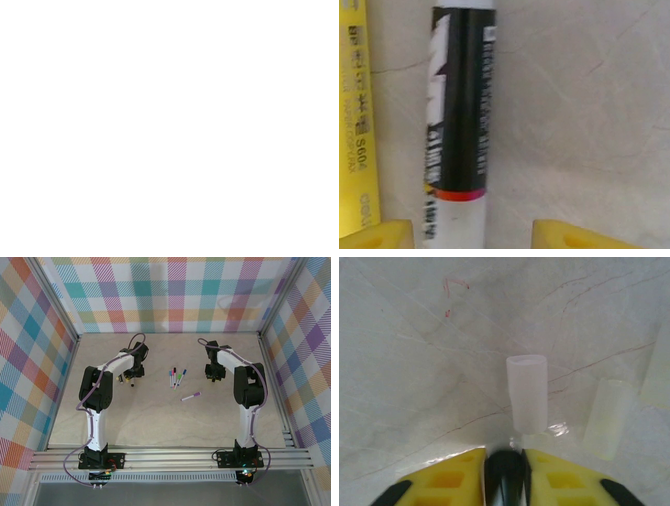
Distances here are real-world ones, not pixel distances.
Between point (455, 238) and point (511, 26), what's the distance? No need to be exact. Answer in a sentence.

My estimate is 55 mm.

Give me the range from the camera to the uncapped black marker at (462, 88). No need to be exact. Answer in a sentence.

The depth is 97 mm.

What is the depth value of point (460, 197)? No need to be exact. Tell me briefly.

Looks like 103 mm.

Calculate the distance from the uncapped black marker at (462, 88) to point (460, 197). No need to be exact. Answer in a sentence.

They're about 26 mm apart.

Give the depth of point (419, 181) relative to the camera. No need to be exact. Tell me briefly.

Roughly 119 mm.

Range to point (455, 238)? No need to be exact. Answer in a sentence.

The camera is 110 mm from point (455, 238).

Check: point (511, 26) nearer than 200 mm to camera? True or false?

True.

